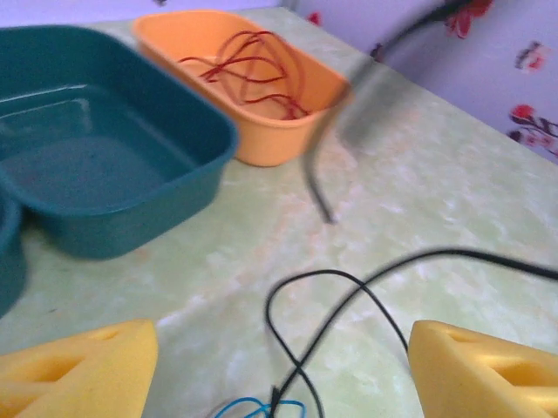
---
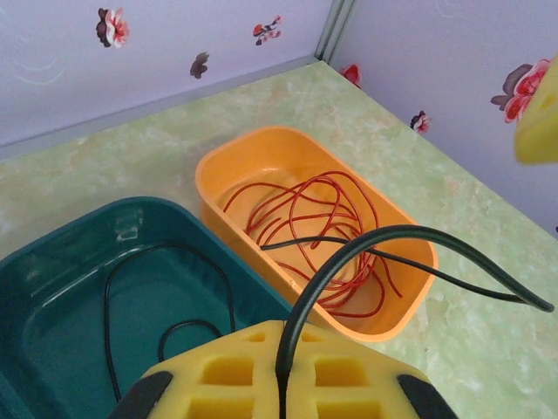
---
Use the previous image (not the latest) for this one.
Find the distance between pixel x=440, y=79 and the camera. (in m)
0.638 m from the camera.
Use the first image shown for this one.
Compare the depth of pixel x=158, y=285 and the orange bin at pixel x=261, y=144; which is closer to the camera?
Closer: pixel x=158, y=285
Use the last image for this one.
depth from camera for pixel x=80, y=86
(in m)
It's 0.400 m away.
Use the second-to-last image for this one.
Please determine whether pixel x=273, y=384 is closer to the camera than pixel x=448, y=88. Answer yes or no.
Yes.
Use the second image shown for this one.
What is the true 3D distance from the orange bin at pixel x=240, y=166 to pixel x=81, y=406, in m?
Estimated: 0.264 m.
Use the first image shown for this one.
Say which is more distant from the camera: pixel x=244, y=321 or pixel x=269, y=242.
Pixel x=269, y=242 is the more distant one.
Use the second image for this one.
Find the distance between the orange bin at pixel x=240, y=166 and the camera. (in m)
Looks like 0.398 m.
